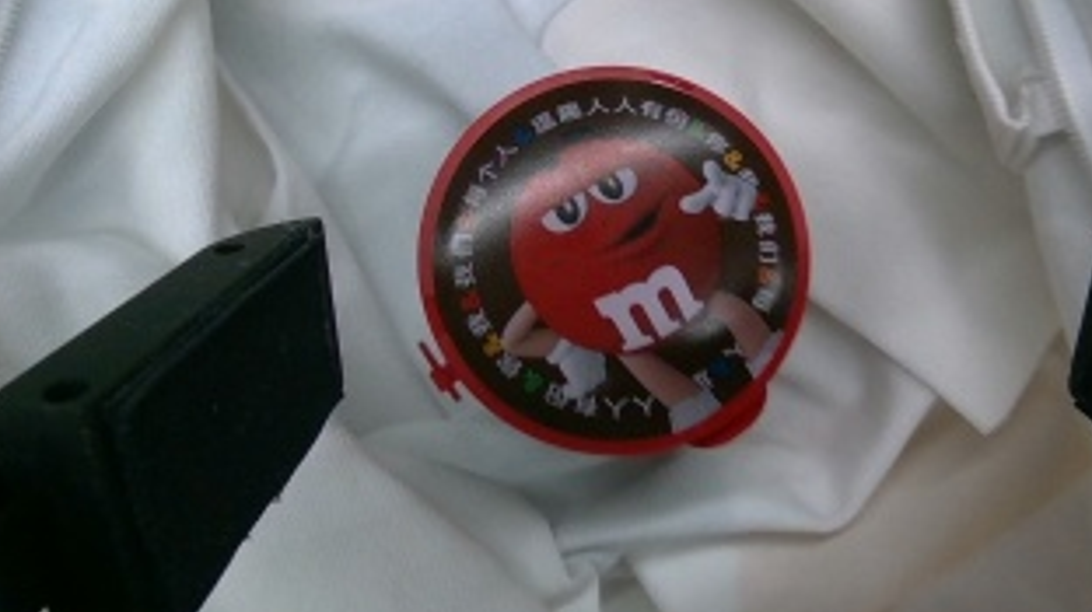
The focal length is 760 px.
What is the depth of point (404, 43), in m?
0.20
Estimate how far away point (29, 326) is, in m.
0.13
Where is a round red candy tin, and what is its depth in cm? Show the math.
Location: (610, 236)
Edges: (421, 260), (806, 260)
Span in the image = 806 - 421 = 385 px
Physical span ~ 6.3 cm
Depth = focal length * physical span / span in the image = 760 * 6.3 / 385 = 12.4 cm
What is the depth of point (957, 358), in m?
0.17
